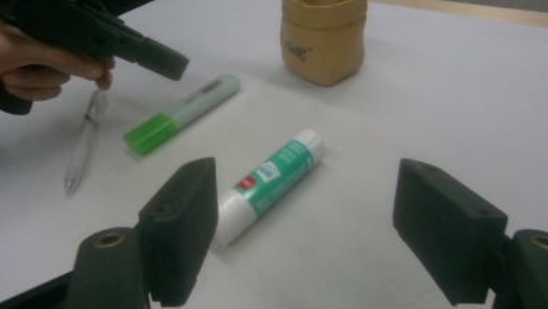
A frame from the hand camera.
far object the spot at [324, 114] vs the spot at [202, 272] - The spot at [324, 114].
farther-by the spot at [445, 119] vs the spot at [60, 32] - 3 centimetres.
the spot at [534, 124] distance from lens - 23 centimetres.
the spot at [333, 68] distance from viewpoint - 28 centimetres.
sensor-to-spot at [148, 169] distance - 25 centimetres.
